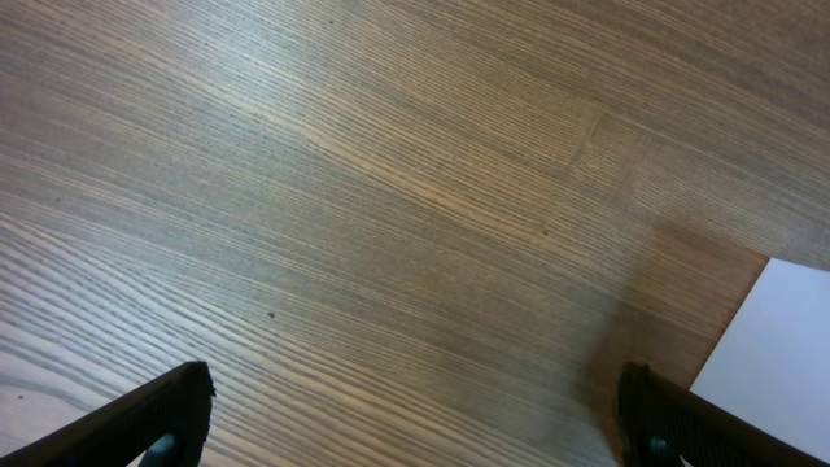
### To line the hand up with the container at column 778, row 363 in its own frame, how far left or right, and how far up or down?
Shift 25.2 cm right and 13.6 cm down.

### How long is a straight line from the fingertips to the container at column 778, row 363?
Something like 32.4 cm.

